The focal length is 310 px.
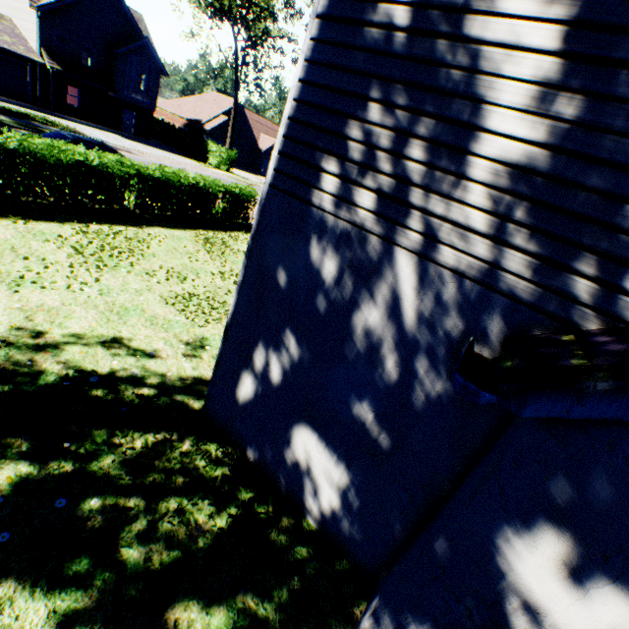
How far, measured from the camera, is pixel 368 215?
2.91 metres

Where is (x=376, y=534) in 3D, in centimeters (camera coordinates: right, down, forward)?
(69, 243, 348)

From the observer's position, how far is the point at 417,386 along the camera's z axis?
2941mm

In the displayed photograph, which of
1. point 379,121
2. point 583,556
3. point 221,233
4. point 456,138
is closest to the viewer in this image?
point 583,556

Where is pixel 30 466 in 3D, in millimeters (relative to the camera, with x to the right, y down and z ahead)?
(-3113, 1667, 3453)

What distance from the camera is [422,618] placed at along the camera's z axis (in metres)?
2.64

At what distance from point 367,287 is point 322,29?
2357 mm

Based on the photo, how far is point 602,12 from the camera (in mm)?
1910

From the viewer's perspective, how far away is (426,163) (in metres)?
2.58

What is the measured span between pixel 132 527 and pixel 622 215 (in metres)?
4.99

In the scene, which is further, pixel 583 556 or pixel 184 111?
pixel 184 111

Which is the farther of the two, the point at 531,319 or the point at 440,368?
the point at 440,368

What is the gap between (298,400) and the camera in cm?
376

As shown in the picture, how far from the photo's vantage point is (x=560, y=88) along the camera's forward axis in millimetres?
2068

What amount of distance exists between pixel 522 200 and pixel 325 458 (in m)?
3.19

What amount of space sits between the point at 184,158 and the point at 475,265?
1441 inches

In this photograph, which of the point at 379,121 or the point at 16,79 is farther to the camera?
the point at 16,79

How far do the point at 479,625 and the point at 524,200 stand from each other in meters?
3.19

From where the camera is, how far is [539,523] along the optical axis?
6.68 feet

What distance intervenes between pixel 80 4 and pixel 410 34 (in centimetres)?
3915

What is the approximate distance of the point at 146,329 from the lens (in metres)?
6.20

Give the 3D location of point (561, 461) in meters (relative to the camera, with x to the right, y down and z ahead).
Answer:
(1.50, 0.89, 1.91)

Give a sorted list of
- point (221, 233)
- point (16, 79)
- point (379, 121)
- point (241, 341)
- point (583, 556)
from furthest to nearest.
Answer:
point (16, 79)
point (221, 233)
point (241, 341)
point (379, 121)
point (583, 556)
